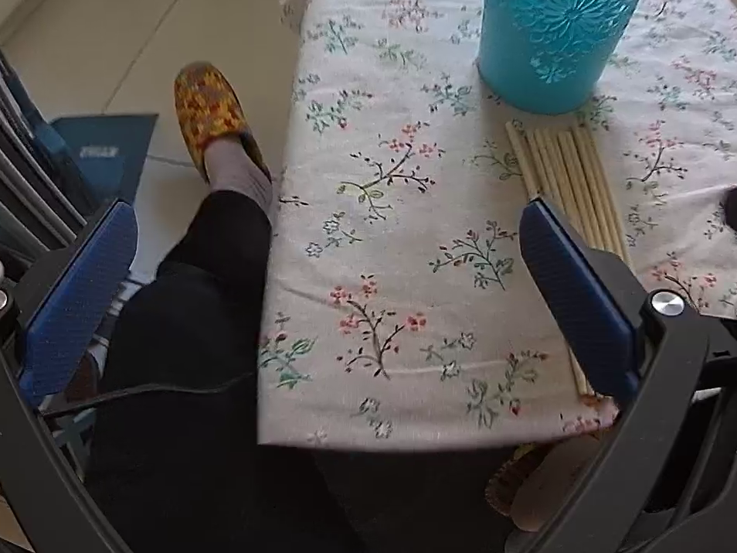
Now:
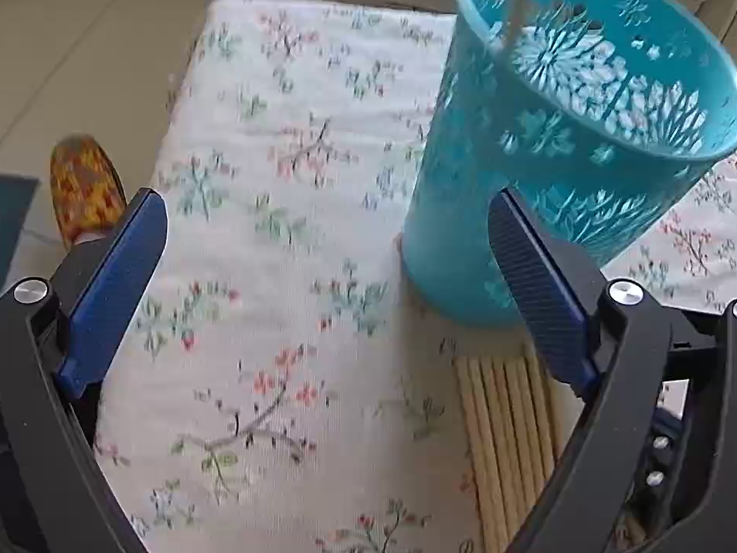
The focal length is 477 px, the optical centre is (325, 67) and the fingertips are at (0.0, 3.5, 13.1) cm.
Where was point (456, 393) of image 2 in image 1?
[526, 152]
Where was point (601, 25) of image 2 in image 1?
out of view
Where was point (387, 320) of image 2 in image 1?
[474, 107]
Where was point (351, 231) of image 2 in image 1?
[444, 56]
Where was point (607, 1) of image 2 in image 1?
out of view
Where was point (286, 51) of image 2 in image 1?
out of view
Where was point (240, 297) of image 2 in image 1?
[374, 96]
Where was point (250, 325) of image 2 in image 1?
[383, 111]
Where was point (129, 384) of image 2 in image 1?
[305, 152]
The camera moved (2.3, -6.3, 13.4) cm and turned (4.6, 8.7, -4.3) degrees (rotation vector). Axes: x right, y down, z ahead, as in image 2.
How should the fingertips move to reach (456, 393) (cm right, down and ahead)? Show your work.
Match in image 1: (526, 152)
Lens distortion: too large to triangulate
Estimated depth ≈ 18.2 cm
Right of the camera ≈ 6.2 cm
Down from the camera ≈ 15.5 cm
From the fingertips = (right, down, depth) - fingertips = (6.2, 15.5, 18.2) - (0.0, 3.5, 13.1) = (6.2, 12.0, 5.1) cm
Between the fingers? no
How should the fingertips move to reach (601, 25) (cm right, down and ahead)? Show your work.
Match in image 1: out of view, so can't triangulate
Estimated depth ≈ 20.9 cm
Right of the camera ≈ 13.8 cm
Down from the camera ≈ -2.1 cm
From the fingertips = (right, down, depth) - fingertips = (13.8, -2.1, 20.9) - (0.0, 3.5, 13.1) = (13.8, -5.6, 7.8) cm
Between the fingers? no
